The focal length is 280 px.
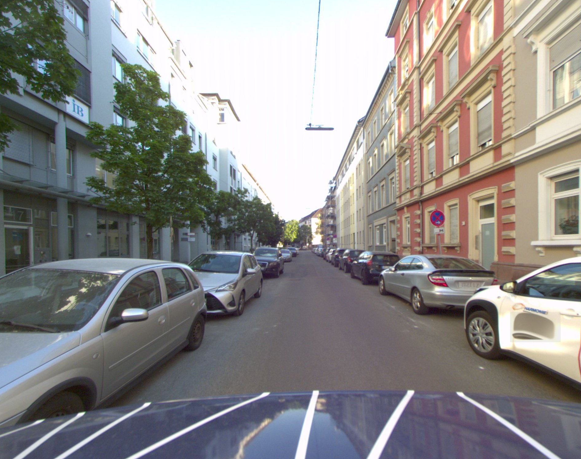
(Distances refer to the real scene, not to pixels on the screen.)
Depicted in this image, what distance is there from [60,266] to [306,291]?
9.24 meters

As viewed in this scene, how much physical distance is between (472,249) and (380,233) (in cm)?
1420

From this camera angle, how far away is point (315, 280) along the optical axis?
13.8 m

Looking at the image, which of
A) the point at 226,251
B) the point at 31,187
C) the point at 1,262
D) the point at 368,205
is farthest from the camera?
the point at 226,251

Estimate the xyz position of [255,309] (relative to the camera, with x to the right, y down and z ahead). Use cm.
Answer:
(-93, 228, 790)

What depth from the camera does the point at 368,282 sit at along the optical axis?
10937 mm

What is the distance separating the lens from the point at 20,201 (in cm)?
1098

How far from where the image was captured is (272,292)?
35.6 ft

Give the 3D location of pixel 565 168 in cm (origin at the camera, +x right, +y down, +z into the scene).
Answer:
(718, -158, 676)

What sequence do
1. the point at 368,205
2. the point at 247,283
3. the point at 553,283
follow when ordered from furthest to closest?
the point at 368,205
the point at 247,283
the point at 553,283

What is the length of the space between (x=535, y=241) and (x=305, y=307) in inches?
280

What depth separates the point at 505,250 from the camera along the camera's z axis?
8.89 metres

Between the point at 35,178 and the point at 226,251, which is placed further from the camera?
the point at 226,251

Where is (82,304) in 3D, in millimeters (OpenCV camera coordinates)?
(-1958, 725, 2837)

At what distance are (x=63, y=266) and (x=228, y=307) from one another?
8.86m

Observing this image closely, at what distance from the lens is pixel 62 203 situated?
1155cm

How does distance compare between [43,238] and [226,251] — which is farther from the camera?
[226,251]

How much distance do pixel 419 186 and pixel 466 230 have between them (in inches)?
210

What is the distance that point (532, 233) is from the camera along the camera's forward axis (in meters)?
7.81

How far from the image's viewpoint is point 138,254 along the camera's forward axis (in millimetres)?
17369

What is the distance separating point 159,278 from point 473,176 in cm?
1170

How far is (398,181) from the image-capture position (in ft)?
63.9

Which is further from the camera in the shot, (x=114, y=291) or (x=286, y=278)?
(x=286, y=278)
